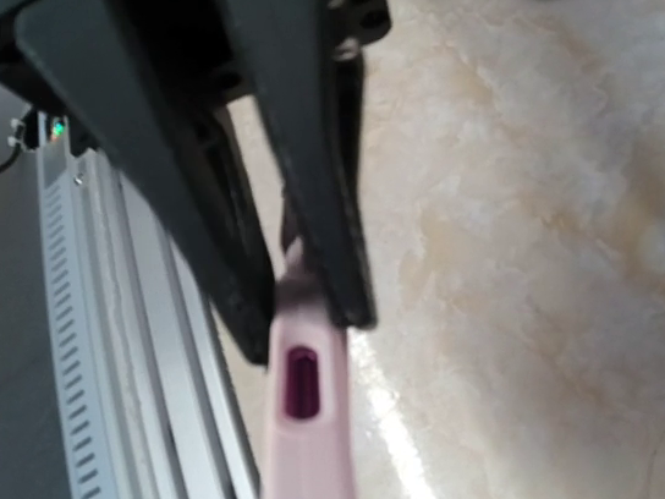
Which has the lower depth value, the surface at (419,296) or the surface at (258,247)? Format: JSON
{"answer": "surface at (258,247)"}
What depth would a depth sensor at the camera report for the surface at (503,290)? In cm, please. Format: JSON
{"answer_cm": 26.3}
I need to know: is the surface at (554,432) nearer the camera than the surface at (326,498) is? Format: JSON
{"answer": false}
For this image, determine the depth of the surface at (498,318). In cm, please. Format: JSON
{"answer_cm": 26.0}
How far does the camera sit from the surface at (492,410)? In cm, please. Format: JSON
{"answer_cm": 24.7}
